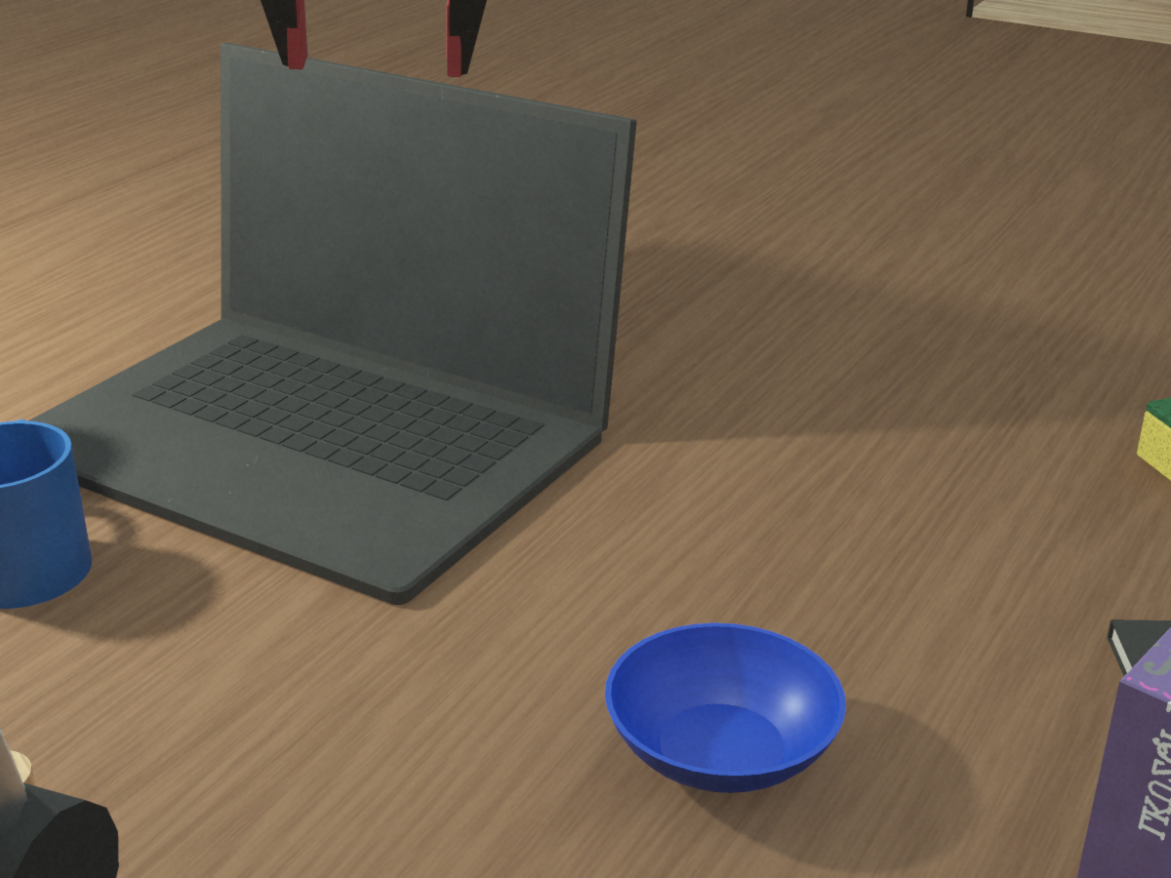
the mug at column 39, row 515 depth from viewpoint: 0.856 meters
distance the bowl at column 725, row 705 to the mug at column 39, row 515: 0.387 meters
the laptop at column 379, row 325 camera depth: 1.104 meters
